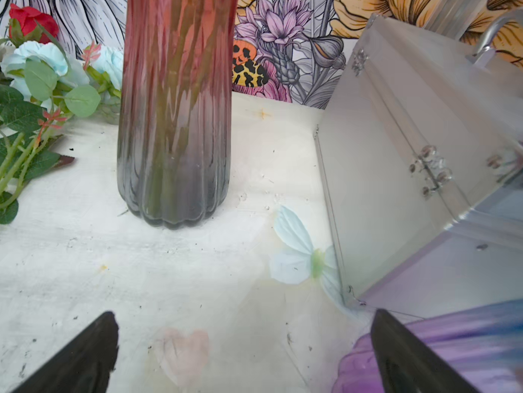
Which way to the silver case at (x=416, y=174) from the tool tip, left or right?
Right
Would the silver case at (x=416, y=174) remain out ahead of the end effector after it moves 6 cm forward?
Yes
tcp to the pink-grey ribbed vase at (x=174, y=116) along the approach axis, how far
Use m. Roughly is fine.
0.10 m
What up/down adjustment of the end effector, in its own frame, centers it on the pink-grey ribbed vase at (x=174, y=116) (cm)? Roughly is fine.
5 cm up
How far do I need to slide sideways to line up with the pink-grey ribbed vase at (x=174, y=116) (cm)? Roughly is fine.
5 cm left
